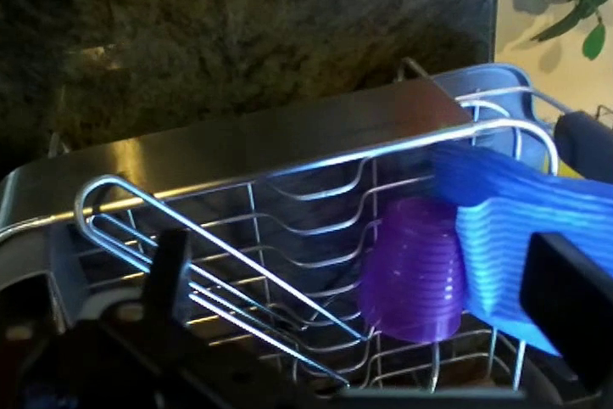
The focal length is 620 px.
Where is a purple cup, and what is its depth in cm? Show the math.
Position in the image: (415, 272)
Endpoints: (409, 341), (415, 196)
Span in the image = √((415 − 409)² + (341 − 196)²) = 145 px
Real span ≈ 10.1 cm
Distance = focal length × real span / span in the image = 620 × 10.1 / 145 = 43.2 cm
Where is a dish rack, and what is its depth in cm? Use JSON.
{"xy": [233, 145], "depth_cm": 36.7}
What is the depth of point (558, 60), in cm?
67.1
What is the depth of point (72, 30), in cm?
40.4
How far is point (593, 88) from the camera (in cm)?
73.1
